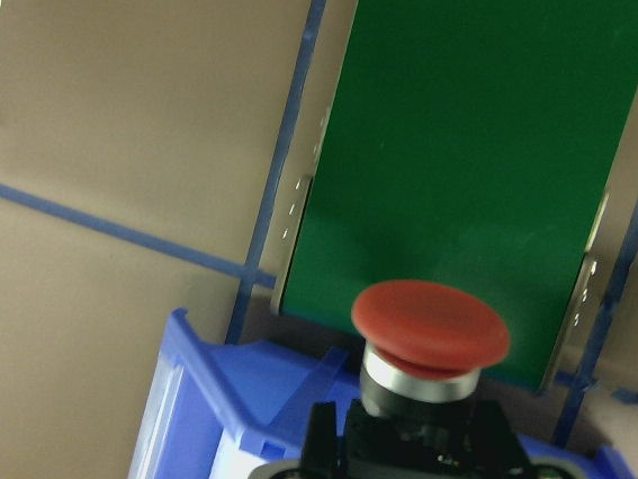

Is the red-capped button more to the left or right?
right
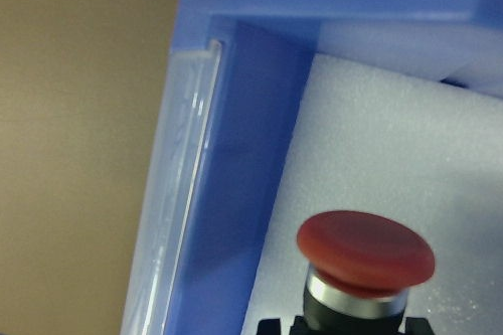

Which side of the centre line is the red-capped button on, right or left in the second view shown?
right
